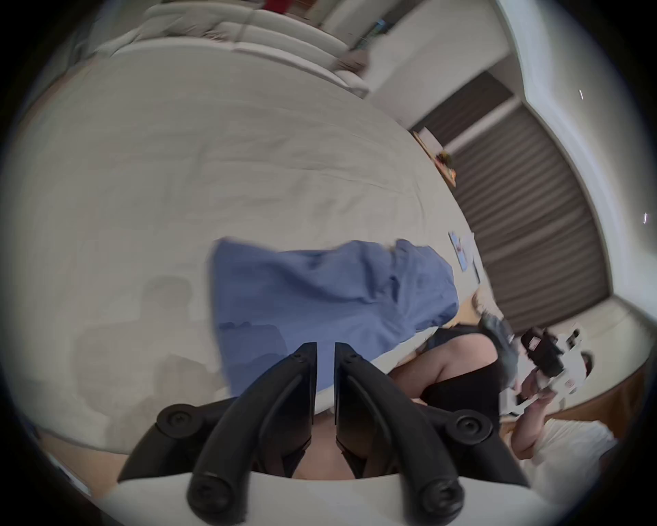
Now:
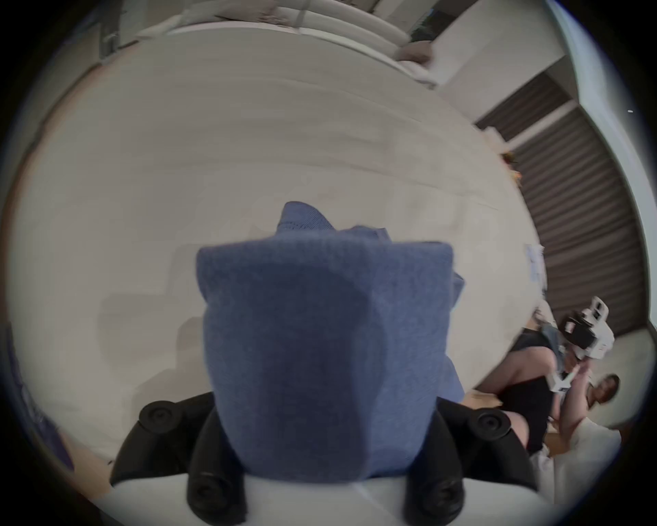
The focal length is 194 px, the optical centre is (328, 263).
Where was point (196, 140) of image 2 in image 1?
out of view
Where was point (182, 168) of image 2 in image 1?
out of view
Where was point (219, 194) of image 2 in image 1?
out of view
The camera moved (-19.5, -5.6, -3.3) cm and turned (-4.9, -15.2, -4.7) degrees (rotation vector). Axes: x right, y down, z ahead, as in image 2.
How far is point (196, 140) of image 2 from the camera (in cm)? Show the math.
Same point in image 1: out of view, so can't triangulate
Depth by eye ~ 15.6 cm
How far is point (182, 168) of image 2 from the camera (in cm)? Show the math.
Same point in image 1: out of view, so can't triangulate
Depth by eye ~ 14.5 cm
